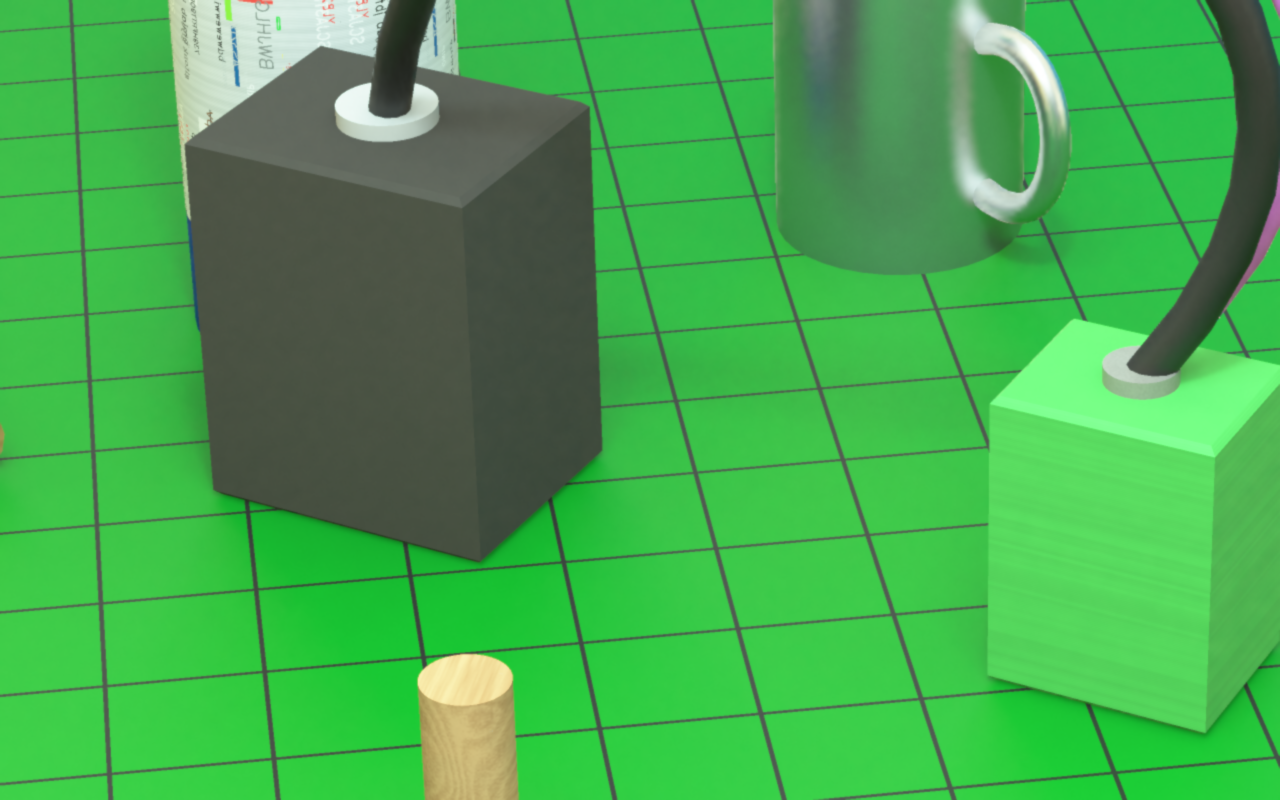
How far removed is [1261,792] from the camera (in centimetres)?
126.9

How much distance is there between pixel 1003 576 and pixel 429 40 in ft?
0.894

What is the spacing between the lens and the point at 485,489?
1.373 metres

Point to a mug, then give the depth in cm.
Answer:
(910, 131), 150.7 cm

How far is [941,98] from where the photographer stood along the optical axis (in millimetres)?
1503

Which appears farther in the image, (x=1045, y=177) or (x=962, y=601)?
(x=1045, y=177)

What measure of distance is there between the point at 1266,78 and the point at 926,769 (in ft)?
0.690

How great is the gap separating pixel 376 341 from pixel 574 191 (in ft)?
0.243

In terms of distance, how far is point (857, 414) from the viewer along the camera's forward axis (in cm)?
145.3

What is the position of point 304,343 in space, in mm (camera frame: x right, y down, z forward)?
(-97, -16, 1376)

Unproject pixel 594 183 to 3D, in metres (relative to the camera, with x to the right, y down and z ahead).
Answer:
(-0.015, -0.073, 1.596)

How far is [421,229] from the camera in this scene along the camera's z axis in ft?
4.380

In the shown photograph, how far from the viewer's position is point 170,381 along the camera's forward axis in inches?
58.43

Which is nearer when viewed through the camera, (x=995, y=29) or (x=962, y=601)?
(x=962, y=601)

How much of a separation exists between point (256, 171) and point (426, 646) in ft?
0.471

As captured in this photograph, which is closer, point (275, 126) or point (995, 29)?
point (275, 126)

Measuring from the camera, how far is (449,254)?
1334mm

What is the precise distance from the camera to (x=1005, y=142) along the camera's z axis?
5.013 ft
